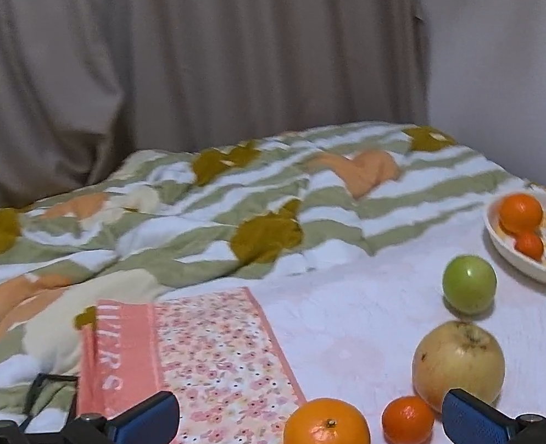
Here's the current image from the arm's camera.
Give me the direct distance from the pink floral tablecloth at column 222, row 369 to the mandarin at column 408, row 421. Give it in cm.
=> 16.9 centimeters.
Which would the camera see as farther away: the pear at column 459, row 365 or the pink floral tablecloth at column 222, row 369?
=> The pink floral tablecloth.
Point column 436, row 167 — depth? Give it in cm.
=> 103.4 centimeters.
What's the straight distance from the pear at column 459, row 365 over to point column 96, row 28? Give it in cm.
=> 128.5 centimeters.
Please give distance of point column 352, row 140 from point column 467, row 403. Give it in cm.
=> 122.7 centimeters.
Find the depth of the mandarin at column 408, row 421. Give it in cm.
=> 23.8 centimeters.
